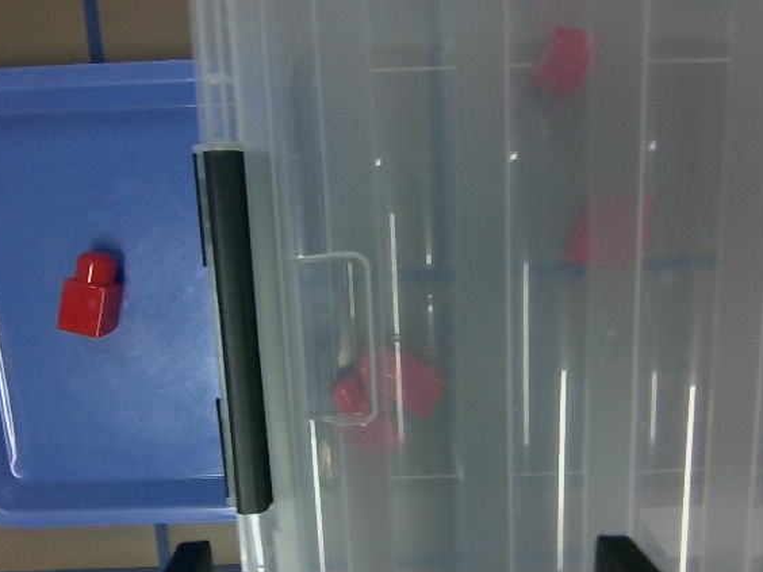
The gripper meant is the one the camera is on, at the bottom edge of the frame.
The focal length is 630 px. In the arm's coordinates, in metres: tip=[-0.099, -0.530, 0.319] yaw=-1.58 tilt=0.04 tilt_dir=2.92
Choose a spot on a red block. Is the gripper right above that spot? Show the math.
Red block: pixel (91, 300)
Going straight down, the gripper lands at: (374, 338)
Error right in the picture ~ -0.198 m
Error up in the picture ~ 0.035 m
Picture right, in the arm's axes = (cos(yaw), sin(yaw)) = (cos(-1.58), sin(-1.58)) = (-0.009, -1.000)
Picture up, in the arm's axes = (-sin(yaw), cos(yaw)) = (1.000, -0.009)
Move = error right * picture right + error up * picture up = -0.198 * (-0.009, -1.000) + 0.035 * (1.000, -0.009) = (0.037, 0.198) m
Target = tip + move = (-0.099, -0.530) + (0.037, 0.198) = (-0.062, -0.332) m
Length of the move = sqrt(0.037**2 + 0.198**2) = 0.201 m
Lined up (within 0.02 m)? 0.201 >= 0.02, so no
